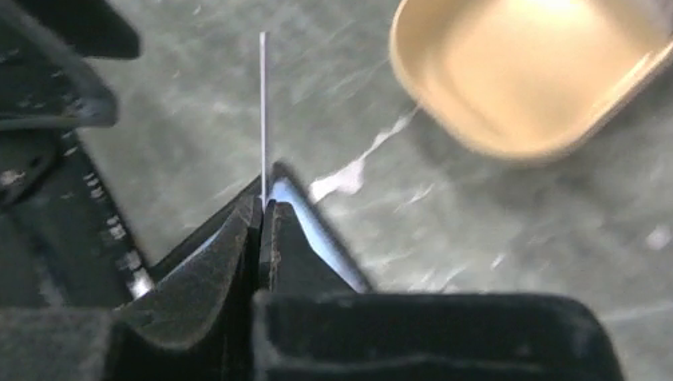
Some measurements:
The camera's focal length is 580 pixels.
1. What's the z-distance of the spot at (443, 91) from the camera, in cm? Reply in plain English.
From the lens, the spot at (443, 91) is about 30.0 cm away.
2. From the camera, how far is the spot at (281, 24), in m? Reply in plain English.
In this image, the depth of the spot at (281, 24) is roughly 0.343 m.
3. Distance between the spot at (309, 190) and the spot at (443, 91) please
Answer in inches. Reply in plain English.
A straight line from the spot at (309, 190) to the spot at (443, 91) would be 3.5 in long.
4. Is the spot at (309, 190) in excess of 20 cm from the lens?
Yes
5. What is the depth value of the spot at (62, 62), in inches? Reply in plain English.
Relative to the camera, the spot at (62, 62) sits at a depth of 7.2 in.
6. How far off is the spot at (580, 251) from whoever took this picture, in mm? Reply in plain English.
The range from the camera to the spot at (580, 251) is 277 mm.
